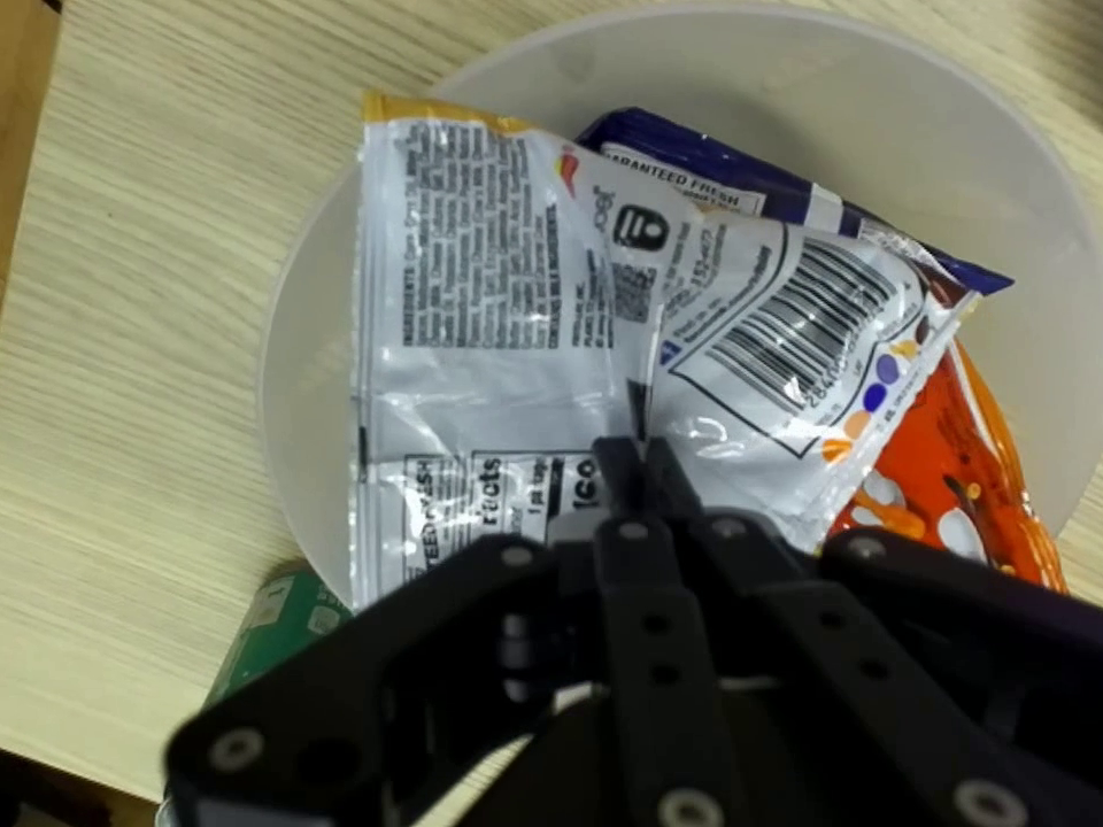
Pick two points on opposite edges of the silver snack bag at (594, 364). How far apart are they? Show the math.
Physical size ~ 11.2 cm
Edges: (355, 350), (919, 385)
Size in the image = sqrt((919 - 355)**2 + (385 - 350)**2) = 565 px
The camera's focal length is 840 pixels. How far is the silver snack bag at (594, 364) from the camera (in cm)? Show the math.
Depth = focal length * physical size / size in the image = 840 * 11.2 / 565 = 16.7 cm
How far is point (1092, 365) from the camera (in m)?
0.187
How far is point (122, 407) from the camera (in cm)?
31.4
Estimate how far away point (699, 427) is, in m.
0.163
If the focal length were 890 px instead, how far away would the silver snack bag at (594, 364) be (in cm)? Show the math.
Depth = focal length * physical size / size in the image = 890 * 11.2 / 565 = 17.6 cm
